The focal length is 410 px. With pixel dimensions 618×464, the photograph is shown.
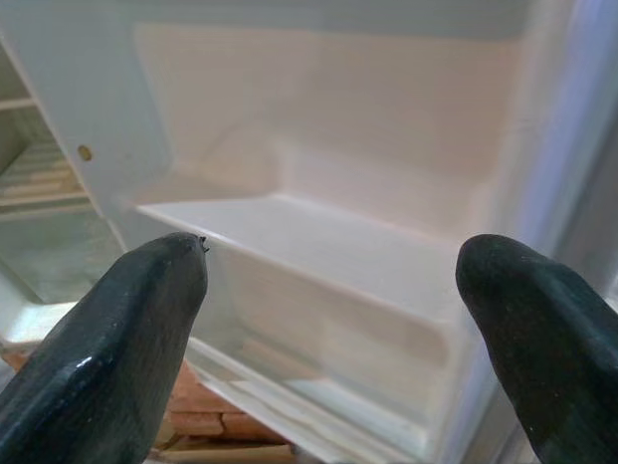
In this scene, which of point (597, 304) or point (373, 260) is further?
point (373, 260)

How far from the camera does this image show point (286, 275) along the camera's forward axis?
34.6 centimetres

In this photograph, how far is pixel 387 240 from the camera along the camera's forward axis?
1.030 ft

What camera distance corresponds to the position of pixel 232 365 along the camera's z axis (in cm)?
55.4

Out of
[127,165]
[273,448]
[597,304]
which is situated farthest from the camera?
[273,448]

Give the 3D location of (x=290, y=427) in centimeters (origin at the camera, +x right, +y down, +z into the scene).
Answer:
(-2.5, 26.3, 54.6)

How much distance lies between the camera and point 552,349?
0.07m

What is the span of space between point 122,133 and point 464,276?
0.36m

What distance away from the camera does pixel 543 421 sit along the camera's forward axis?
0.07 m

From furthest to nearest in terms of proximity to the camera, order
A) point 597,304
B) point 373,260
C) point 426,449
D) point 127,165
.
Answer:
point 426,449 → point 127,165 → point 373,260 → point 597,304

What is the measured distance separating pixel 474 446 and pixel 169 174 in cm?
39.6

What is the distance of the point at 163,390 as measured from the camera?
78 millimetres

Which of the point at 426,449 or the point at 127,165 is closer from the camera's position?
the point at 127,165

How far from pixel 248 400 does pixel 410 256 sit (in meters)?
0.39

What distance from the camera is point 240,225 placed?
369 millimetres

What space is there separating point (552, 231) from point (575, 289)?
0.17 metres

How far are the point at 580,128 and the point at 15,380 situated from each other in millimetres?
197

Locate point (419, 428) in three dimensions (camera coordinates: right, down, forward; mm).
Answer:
(123, 219, 453)

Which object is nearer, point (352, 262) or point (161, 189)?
point (352, 262)

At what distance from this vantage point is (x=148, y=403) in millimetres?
70

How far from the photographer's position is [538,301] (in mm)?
71

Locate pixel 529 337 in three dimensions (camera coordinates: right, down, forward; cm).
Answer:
(4.1, 1.9, 7.4)
